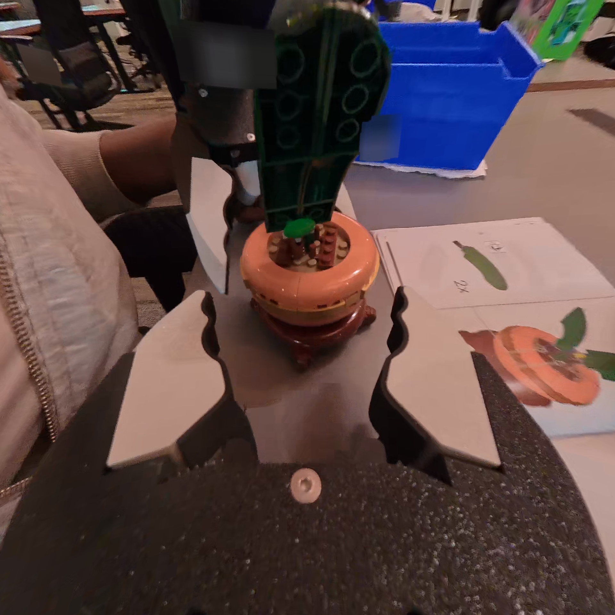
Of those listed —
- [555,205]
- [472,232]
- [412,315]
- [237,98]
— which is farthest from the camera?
[555,205]

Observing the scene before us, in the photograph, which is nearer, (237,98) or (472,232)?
(237,98)

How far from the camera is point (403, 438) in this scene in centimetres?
6.7

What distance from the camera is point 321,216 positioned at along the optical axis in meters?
0.123

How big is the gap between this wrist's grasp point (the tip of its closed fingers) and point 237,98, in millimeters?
154

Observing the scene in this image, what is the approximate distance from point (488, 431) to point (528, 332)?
16.4cm

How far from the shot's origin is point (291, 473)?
0.167 feet

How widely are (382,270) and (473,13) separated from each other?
101.6cm

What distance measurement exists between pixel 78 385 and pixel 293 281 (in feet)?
0.480

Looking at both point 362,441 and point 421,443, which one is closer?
point 421,443

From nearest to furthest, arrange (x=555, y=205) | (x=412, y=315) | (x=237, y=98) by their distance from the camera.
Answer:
(x=412, y=315) < (x=237, y=98) < (x=555, y=205)

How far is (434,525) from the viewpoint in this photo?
0.146ft

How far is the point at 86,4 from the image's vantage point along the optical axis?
3172mm

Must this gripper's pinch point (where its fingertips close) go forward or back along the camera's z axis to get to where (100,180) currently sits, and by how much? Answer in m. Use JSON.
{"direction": "forward", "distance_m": 0.140}

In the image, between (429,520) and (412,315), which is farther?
(412,315)

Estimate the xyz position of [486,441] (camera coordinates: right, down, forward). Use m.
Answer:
(0.042, 0.031, 0.060)

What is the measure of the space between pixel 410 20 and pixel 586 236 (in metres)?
1.139

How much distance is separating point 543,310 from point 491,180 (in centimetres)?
20.3

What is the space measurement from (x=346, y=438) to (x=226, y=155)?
0.211 metres

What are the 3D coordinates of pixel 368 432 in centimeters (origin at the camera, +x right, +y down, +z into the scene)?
(3.7, 7.5, 15.4)

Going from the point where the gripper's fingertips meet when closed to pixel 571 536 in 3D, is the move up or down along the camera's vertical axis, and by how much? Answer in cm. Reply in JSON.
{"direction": "down", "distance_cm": 5.1}

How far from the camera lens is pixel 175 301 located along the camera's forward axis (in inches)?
17.66

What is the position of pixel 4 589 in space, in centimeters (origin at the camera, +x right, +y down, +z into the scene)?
(-4.8, 4.4, 4.1)

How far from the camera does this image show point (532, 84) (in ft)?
1.622

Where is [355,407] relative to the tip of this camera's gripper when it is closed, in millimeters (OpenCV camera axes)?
(32, 74, 20)

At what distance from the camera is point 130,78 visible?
319.3 centimetres

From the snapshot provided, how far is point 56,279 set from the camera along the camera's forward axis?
152 mm
